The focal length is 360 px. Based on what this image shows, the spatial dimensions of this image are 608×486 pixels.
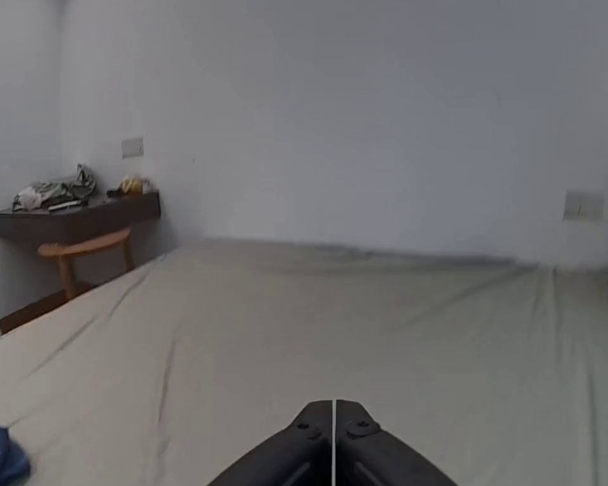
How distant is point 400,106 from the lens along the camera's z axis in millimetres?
1309

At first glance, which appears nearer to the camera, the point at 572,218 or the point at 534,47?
the point at 534,47

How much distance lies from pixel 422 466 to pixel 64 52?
2864mm

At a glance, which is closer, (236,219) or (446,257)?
(446,257)

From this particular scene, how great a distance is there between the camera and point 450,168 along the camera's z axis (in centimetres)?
130.0

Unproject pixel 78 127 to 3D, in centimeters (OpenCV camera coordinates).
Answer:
(-148.5, -75.8, 200.1)

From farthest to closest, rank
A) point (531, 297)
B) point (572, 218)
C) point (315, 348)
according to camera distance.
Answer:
point (572, 218) > point (531, 297) > point (315, 348)

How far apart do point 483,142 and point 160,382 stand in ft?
4.309

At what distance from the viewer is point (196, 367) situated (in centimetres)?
73.2

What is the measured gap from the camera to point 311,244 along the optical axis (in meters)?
1.582

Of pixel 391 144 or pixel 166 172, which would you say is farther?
pixel 166 172

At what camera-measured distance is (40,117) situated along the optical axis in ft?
6.270

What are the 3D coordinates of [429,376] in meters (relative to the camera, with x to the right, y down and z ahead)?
(0.252, 0.270, 0.663)

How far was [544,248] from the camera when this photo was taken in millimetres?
1224

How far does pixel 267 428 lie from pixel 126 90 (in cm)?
195.2

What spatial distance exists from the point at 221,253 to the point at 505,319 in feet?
3.733

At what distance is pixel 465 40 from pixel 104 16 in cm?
204.4

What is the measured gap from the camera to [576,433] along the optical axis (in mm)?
437

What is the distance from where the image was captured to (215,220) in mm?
1760

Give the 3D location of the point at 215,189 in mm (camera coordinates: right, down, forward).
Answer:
(-433, -259, 1714)

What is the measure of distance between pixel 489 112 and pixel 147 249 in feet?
6.195

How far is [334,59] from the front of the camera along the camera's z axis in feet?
4.434

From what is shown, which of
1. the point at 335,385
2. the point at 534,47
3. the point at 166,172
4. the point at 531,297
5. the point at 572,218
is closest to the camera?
the point at 335,385
